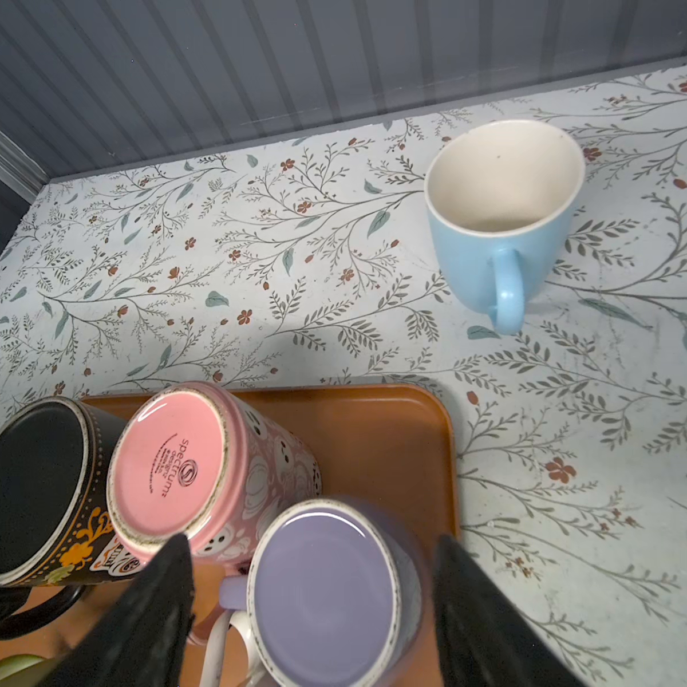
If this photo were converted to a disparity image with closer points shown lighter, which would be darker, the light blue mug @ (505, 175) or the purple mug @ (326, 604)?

the light blue mug

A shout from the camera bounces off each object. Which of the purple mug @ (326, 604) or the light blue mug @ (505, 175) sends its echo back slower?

the light blue mug

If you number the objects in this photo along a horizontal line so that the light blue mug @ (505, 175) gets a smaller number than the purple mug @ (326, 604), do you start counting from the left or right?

right

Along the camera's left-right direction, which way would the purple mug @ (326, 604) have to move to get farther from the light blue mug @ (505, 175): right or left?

left

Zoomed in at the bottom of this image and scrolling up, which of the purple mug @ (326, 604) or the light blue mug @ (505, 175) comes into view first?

the purple mug

